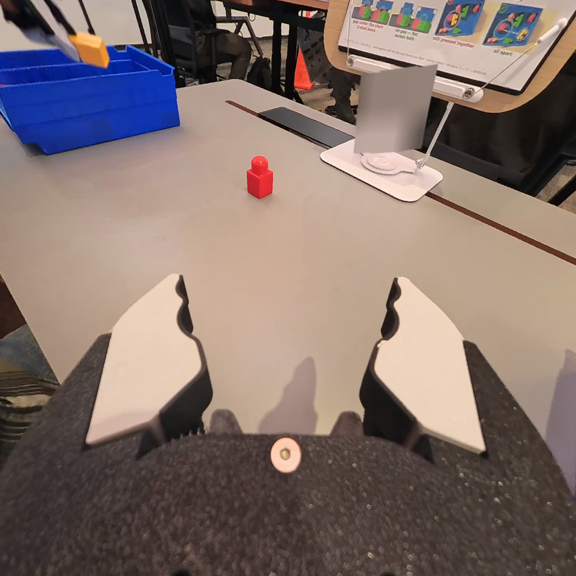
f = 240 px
<question>How far off is the red block at (259,178) from whoever took this picture, in m?</question>
<answer>0.382 m</answer>
<question>How far off is pixel (560,234) from whoever took this picture, in m?</question>
<answer>0.416 m</answer>
<question>How far off is pixel (519,96) from whoever took this picture, in m?</question>
<answer>0.319 m</answer>
<question>How far off is the table at (280,249) from whoever took this picture, in m?</question>
<answer>0.343 m</answer>
<question>How far off is pixel (461,277) from whoever took this picture, in m?</question>
<answer>0.336 m</answer>
<question>How far off is the blue bin at (93,103) from whoever took this picture, in m?</question>
<answer>0.431 m</answer>
